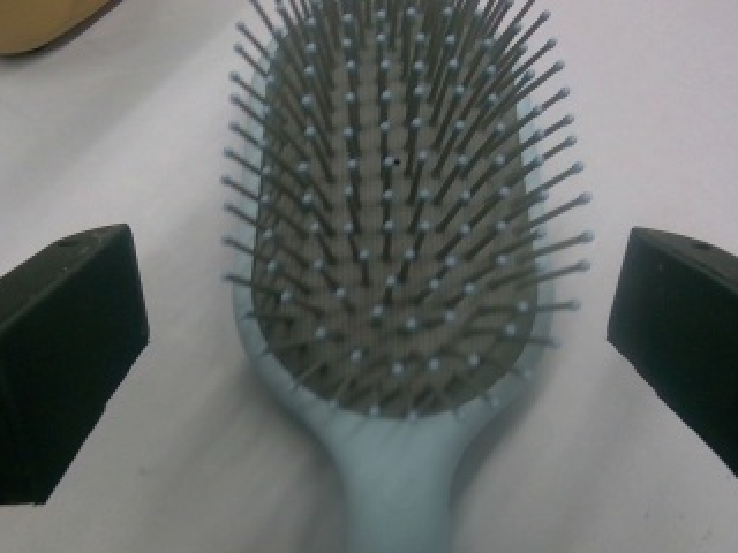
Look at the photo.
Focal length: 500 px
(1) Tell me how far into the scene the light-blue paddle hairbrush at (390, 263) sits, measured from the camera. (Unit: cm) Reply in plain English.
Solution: The estimated depth of the light-blue paddle hairbrush at (390, 263) from the camera is 8.7 cm.
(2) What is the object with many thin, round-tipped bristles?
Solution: A hairbrush
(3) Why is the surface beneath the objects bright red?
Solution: The surface is not bright red; it is whitish.
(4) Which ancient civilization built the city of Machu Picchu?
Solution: The Inca civilization
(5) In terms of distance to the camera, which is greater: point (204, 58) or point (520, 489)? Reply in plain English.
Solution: For point (204, 58) versus point (520, 489), the deeper object is point (204, 58).
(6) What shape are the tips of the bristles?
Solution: Round, like small balls
